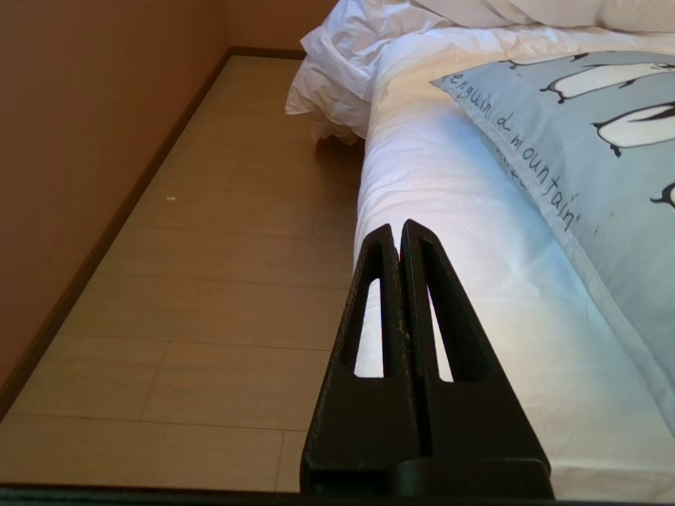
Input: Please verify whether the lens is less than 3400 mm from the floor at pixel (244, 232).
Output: Yes
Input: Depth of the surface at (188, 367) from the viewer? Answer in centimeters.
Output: Estimated at 104.2 cm.
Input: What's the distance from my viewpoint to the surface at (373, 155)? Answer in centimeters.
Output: About 69.6 cm.
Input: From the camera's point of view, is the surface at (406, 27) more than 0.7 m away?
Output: Yes
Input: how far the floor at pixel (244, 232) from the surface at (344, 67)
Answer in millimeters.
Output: Roughly 562 mm.
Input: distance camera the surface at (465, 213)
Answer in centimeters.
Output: I'd say 53.5 cm.
